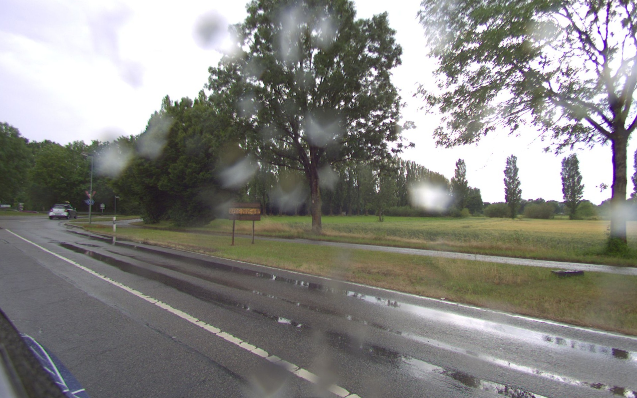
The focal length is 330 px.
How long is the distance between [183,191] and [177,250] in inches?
585

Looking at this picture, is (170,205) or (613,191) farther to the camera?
(170,205)

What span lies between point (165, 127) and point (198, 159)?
4808 mm

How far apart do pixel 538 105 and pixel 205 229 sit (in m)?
22.5

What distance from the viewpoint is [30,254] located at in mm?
10374

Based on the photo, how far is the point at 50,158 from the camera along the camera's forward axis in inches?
2396

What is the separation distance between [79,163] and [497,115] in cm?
7453

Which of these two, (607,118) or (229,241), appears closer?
(607,118)

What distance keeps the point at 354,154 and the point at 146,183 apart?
16.7 meters

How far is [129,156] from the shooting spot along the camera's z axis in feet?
93.1

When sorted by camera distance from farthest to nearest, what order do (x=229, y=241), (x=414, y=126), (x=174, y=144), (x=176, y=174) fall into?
(x=174, y=144) > (x=176, y=174) > (x=414, y=126) > (x=229, y=241)

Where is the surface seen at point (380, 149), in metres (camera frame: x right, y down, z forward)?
(3.91, -2.75, 19.29)

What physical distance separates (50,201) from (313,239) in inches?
2534

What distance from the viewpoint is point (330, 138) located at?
20.9 meters

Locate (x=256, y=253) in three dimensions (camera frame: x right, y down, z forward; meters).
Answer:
(-1.97, 1.87, 11.47)

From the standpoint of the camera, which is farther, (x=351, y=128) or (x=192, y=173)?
(x=192, y=173)

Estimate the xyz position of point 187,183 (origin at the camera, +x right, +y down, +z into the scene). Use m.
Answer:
(-9.24, -1.00, 24.27)

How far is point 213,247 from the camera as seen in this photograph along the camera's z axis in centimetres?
1316

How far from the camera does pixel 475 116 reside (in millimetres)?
10493

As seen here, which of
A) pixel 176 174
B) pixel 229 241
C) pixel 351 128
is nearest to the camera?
pixel 229 241

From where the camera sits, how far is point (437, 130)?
38.6ft

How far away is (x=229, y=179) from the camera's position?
1078 inches

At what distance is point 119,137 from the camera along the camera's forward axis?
31592mm
